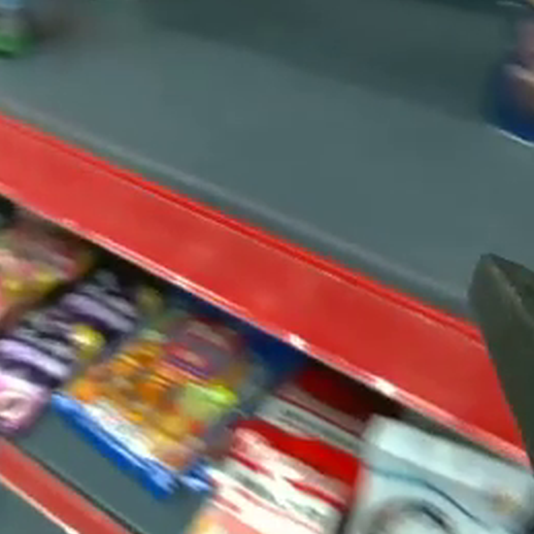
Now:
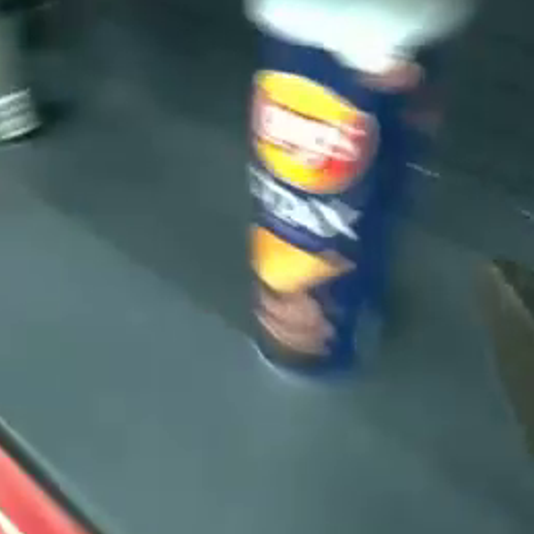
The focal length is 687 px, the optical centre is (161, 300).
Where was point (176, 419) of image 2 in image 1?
[453, 186]
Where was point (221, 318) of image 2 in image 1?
[443, 113]
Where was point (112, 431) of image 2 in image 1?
[390, 198]
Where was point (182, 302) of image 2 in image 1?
[392, 103]
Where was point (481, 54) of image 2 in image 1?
out of view
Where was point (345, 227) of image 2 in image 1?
out of view
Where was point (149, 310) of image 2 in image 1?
[361, 110]
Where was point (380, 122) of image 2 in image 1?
out of view
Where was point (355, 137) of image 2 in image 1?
out of view
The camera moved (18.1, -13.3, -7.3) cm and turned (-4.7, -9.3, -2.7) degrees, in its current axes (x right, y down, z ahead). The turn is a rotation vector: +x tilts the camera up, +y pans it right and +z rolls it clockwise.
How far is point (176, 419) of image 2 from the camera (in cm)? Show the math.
In image 1: (453, 186)
Lens distortion: small
With the camera's turn undone = (453, 186) rotated by (4.7, 9.3, 2.7) degrees = (610, 132)
Disparity in x = 610 - 176 = 434 px
Pixels from centre = 610 - 161 = 449 px
Depth = (focal length * move right - pixels from centre * move ahead) / disparity = (687 * 18.1 - 449 * (-7.3)) / 434 = (12434.7 - (-3277.7)) / 434 = 15712.4 / 434 = 36.2 cm
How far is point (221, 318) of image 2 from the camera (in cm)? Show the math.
In image 1: (443, 113)
Lens distortion: small
With the camera's turn undone = (443, 113) rotated by (4.7, 9.3, 2.7) degrees = (605, 49)
Disparity in x = 605 - 221 = 384 px
Pixels from centre = 605 - 161 = 444 px
Depth = (focal length * move right - pixels from centre * move ahead) / disparity = (687 * 18.1 - 444 * (-7.3)) / 384 = (12434.7 - (-3241.2)) / 384 = 15675.9 / 384 = 40.8 cm
